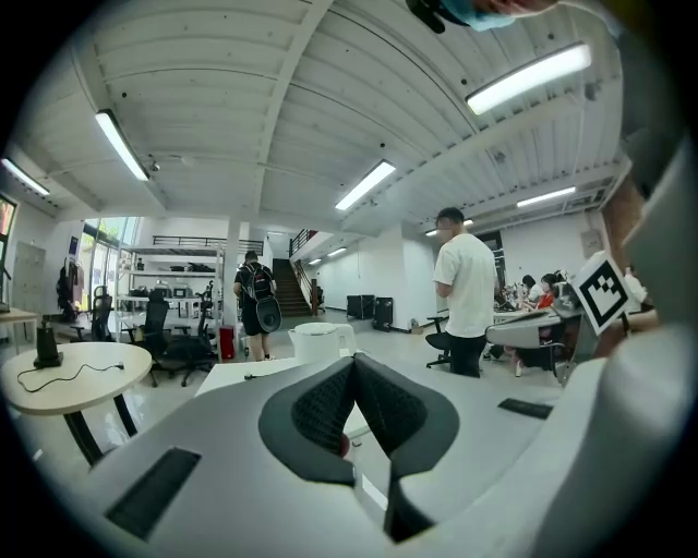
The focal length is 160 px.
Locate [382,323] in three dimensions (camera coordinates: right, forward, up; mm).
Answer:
(816, 4024, -1108)

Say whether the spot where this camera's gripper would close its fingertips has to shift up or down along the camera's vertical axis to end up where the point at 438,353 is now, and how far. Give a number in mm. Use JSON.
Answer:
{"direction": "down", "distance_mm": 1127}

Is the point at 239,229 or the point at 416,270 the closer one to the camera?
the point at 239,229

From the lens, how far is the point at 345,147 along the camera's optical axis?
1.605 metres

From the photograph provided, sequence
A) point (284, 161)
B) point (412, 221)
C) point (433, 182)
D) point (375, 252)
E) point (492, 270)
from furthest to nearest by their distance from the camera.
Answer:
point (375, 252), point (412, 221), point (433, 182), point (284, 161), point (492, 270)

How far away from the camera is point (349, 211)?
3.218 metres

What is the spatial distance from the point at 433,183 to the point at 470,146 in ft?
3.169

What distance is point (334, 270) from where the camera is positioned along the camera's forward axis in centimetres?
580.0

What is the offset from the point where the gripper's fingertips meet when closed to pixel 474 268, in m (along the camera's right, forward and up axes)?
(0.722, 0.714, 0.116)

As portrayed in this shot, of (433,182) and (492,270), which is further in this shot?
(433,182)

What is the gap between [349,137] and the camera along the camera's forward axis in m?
1.462

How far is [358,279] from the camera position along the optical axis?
16.127ft

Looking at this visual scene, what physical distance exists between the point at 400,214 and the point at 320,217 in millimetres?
1748

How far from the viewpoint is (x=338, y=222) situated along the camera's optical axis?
3.689 meters

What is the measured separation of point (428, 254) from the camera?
4137 millimetres

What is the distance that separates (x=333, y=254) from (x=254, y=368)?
4.923 m

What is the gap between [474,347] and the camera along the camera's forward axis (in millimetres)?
795

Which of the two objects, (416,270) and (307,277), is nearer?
(416,270)

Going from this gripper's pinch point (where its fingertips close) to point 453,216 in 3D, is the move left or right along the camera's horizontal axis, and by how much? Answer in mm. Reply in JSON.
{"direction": "right", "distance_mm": 706}

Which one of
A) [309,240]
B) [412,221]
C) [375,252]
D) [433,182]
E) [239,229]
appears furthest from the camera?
[309,240]

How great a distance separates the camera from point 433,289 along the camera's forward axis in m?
4.201

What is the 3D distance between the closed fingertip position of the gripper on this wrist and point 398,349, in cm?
296.3

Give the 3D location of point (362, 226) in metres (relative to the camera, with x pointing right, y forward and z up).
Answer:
(0.312, 3.921, 1.314)

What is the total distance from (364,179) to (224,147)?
1722 mm

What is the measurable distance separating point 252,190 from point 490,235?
5736 mm

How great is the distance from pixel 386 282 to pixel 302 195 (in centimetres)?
274.0

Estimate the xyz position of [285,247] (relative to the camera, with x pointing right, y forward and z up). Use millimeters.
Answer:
(-2233, 5395, 1088)
